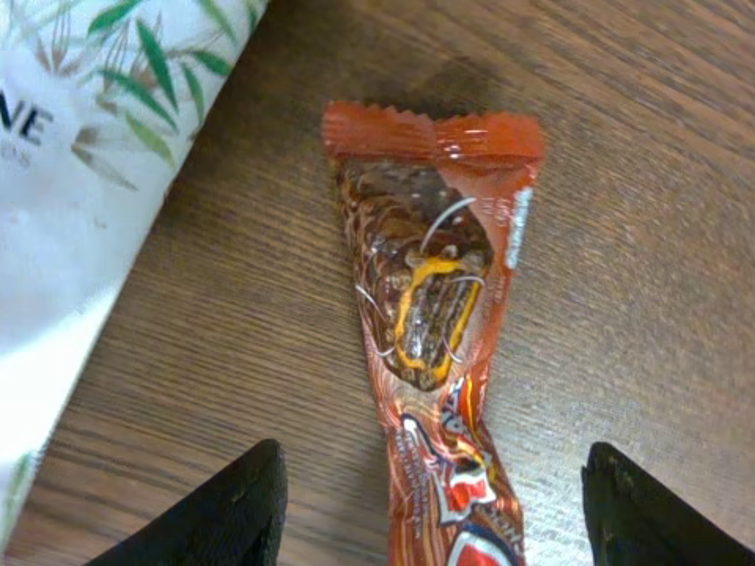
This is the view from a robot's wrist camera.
Would the gripper have to move left or right to meet the green packet?
It's left for the green packet.
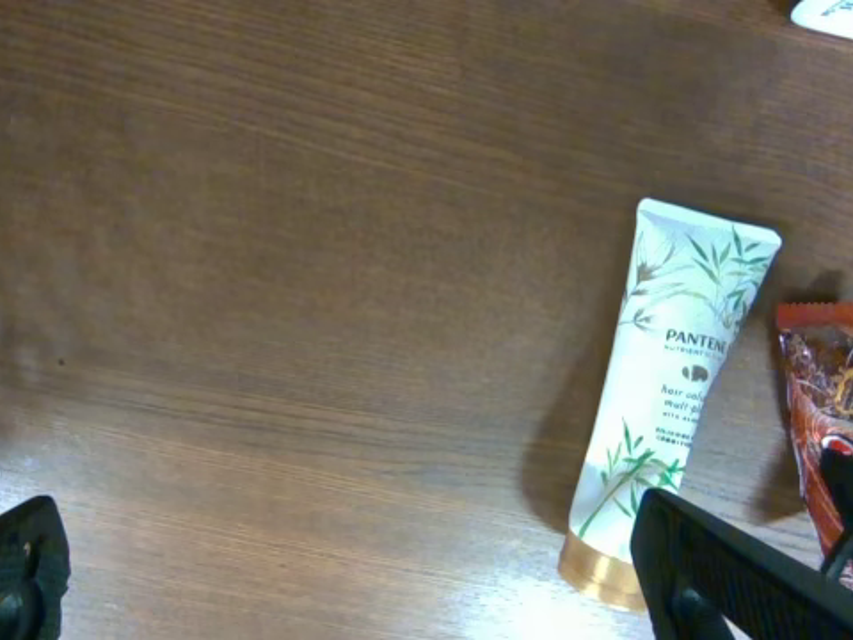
Would the gripper have to move left or right to meet the tube at column 701, row 255?
It's right for the tube at column 701, row 255.
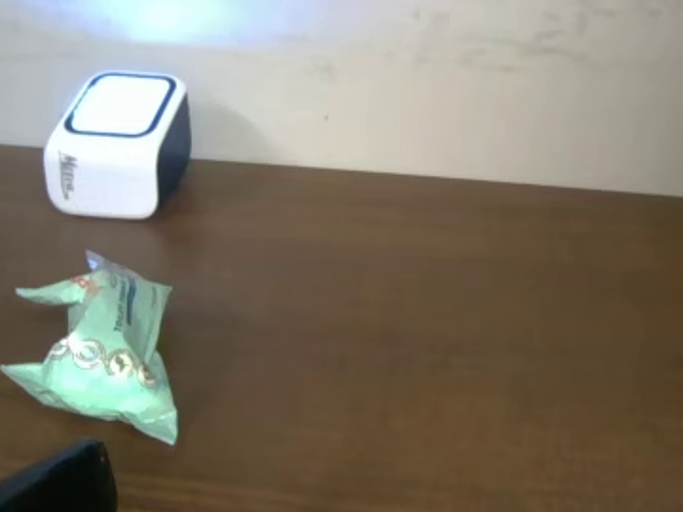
Would the gripper have to move left or right to meet the green packet?
It's left for the green packet.
